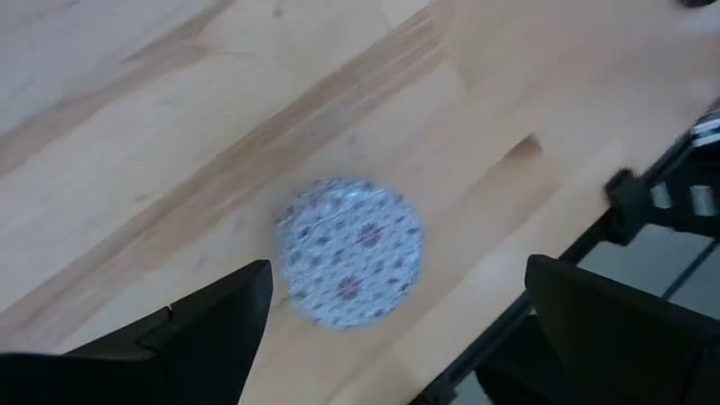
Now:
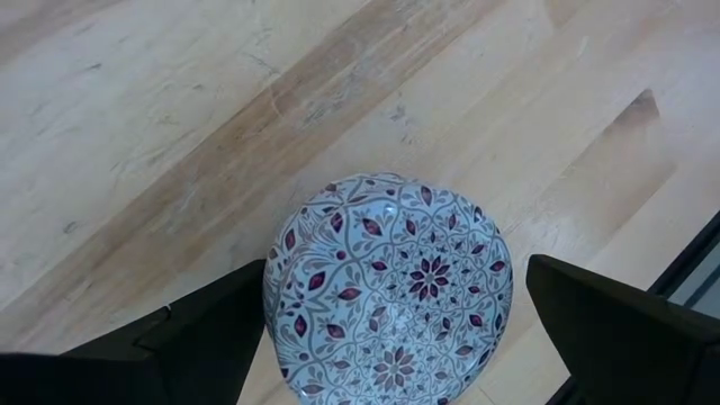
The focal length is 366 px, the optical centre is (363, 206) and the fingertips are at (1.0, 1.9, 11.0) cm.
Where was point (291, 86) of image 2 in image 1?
[285, 118]
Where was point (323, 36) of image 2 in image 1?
[309, 87]
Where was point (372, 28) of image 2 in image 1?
[341, 83]
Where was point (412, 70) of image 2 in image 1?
[365, 111]
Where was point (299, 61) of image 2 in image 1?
[291, 103]
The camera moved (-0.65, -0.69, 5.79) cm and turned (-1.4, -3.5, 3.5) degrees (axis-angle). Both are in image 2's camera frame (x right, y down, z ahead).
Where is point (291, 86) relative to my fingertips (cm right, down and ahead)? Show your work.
In image 1: (285, 118)
Lens distortion: small
Without the rotation = (285, 118) rotated by (1.4, 3.5, -3.5) degrees = (302, 114)
Disparity in y = 114 − 86 = 28 px
Pixels from centre = 114 − 206 = -92 px
Depth = (focal length × move down − pixels from centre × move ahead) / disparity = (366 × (-0.69) − (-92) × 5.79) / 28 = (-252.54 − (-532.68)) / 28 = 280.14 / 28 = 10.0 cm
Right of the camera = (x − centre x) × depth / focal length = (291 − 363) × 10.0 / 366 = -2.0 cm
Down from the camera = (y − centre y) × depth / focal length = (86 − 206) × 10.0 / 366 = -3.3 cm
Offset = (right, down, depth) − fingertips = (-2.0, -3.3, 10.0) − (1.0, 1.9, 11.0) = (-3.0, -5.2, -1.0) cm
Between the fingers? no
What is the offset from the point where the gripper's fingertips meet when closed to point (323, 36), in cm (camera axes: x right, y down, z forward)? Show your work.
In image 1: (309, 87)
Lens distortion: small
Without the rotation = (309, 87) rotated by (1.4, 3.5, -3.5) degrees = (324, 81)
Disparity in y = 81 − 36 = 45 px
Pixels from centre = 81 − 206 = -125 px
Depth = (focal length × move down − pixels from centre × move ahead) / disparity = (366 × (-0.69) − (-125) × 5.79) / 45 = (-252.54 − (-723.75)) / 45 = 471.21 / 45 = 10.5 cm
Right of the camera = (x − centre x) × depth / focal length = (323 − 363) × 10.5 / 366 = -1.1 cm
Down from the camera = (y − centre y) × depth / focal length = (36 − 206) × 10.5 / 366 = -4.9 cm
Offset = (right, down, depth) − fingertips = (-1.1, -4.9, 10.5) − (1.0, 1.9, 11.0) = (-2.1, -6.8, -0.5) cm
Between the fingers? no
